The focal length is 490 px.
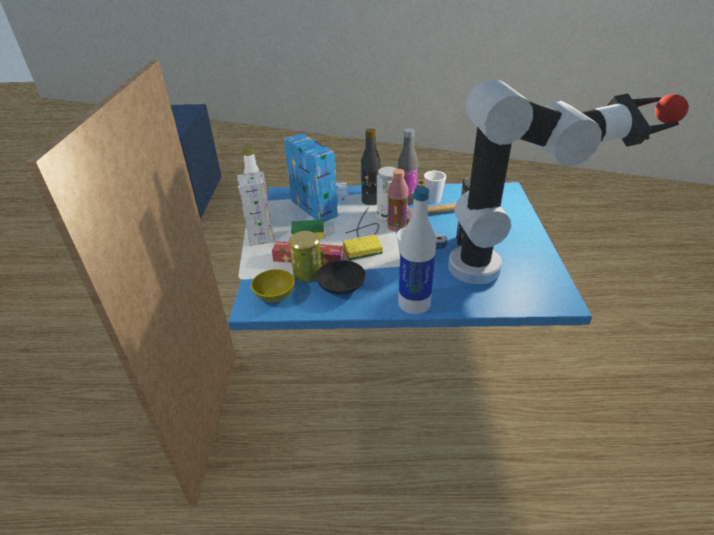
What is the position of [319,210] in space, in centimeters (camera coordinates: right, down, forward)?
(-11.0, -16.5, 141.3)

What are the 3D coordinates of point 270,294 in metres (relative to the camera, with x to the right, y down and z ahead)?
(-0.209, 0.066, 1.182)

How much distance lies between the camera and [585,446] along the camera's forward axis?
1.773m

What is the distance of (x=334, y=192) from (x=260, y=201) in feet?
0.764

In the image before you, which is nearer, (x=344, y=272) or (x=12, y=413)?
(x=344, y=272)

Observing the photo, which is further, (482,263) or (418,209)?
(482,263)

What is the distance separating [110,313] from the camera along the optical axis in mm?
1104

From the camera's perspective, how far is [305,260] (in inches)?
46.34

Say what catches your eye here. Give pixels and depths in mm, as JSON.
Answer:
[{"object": "box", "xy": [255, 208], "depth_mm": 1288}, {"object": "cup", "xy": [435, 185], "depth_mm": 1466}, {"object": "sponge", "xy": [362, 247], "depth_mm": 1293}, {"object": "bowl", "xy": [340, 276], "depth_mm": 1230}]

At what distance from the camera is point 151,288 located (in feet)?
4.320

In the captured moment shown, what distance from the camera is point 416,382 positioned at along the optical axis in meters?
2.020

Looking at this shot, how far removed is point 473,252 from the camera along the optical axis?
3.851 ft

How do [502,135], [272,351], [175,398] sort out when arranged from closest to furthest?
1. [502,135]
2. [175,398]
3. [272,351]

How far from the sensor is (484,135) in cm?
100.2

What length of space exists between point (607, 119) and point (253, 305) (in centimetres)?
87.0

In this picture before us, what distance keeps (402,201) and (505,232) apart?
12.62 inches

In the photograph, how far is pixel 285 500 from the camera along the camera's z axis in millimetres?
1641

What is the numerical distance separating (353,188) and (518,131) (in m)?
0.714
